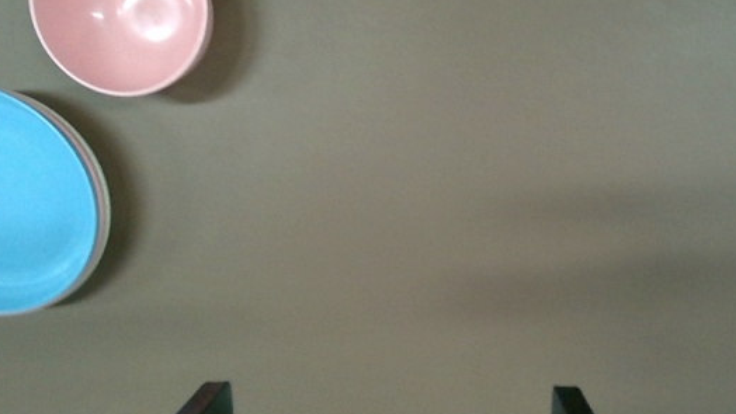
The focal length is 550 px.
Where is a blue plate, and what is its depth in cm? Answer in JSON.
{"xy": [24, 207], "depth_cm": 48.6}
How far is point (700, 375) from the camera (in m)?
0.517
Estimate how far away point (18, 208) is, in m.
0.486
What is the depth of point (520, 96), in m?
0.474
